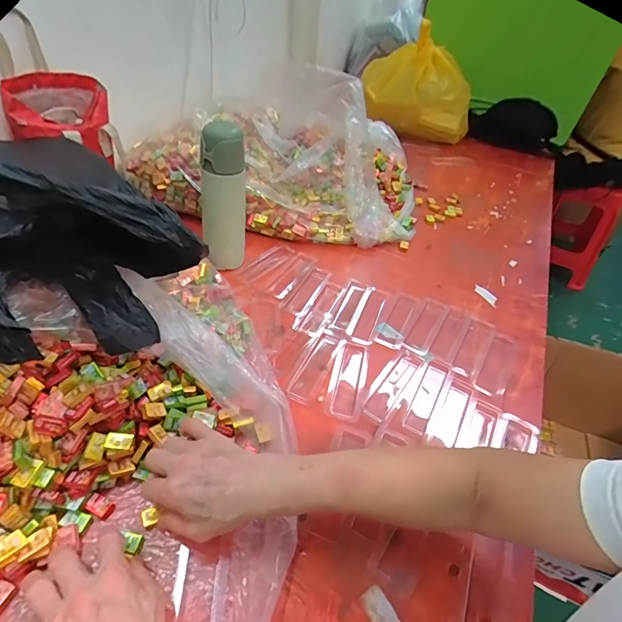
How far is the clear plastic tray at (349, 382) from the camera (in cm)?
55.0
